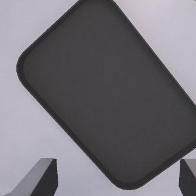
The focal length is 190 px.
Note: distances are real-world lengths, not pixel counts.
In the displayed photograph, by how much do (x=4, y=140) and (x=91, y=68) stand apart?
19.1 cm

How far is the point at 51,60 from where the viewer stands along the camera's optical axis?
0.952 feet

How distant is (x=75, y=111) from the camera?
0.991ft

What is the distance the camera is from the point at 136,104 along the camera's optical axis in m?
0.289

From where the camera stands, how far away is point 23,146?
12.87 inches

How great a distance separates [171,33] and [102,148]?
8.25 inches

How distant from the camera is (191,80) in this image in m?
0.276

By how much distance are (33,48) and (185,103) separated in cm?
24.5

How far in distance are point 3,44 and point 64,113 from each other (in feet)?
0.458

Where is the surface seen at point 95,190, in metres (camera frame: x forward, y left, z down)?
(0.330, 0.004, 0.160)

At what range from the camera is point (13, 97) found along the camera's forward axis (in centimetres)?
31.1

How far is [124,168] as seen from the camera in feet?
1.027

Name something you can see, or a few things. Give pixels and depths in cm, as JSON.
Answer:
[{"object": "tray", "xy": [111, 93], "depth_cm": 29.0}]

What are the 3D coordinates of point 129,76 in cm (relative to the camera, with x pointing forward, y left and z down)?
(28.2, -4.8, -3.3)

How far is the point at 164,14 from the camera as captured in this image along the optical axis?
26.2cm
